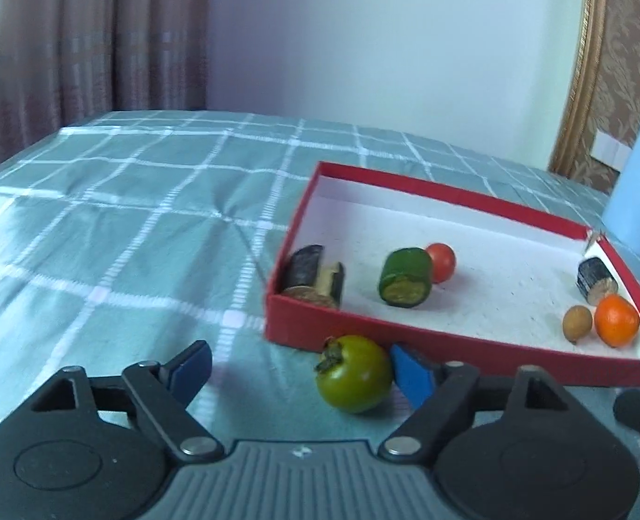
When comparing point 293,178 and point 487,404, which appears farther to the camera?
point 293,178

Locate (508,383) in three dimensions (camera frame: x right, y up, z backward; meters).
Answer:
(0.056, -0.036, -0.087)

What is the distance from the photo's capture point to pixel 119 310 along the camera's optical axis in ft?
0.567

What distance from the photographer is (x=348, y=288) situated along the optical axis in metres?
0.217

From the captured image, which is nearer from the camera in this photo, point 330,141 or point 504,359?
point 504,359

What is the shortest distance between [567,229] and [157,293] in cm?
38.0

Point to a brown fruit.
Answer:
[577, 323]

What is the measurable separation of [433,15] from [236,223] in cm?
99.4

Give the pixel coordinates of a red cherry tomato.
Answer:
(440, 261)

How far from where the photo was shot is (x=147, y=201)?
0.898 ft

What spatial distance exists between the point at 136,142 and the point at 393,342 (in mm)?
414

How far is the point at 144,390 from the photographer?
0.077 metres

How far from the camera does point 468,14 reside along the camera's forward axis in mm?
783

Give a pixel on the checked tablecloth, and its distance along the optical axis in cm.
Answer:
[102, 246], 21.6 cm

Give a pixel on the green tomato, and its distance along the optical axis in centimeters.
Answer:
(354, 379), 13.4 centimeters

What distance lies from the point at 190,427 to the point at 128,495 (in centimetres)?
2.4

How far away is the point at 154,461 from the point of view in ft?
0.167

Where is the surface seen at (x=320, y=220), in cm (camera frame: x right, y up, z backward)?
(0.0, 3.2, -28.2)

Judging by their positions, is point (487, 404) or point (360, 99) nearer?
point (487, 404)

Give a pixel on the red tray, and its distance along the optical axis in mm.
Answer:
(474, 354), 157 mm

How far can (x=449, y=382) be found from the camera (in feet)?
0.287

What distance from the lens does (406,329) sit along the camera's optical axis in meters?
0.152
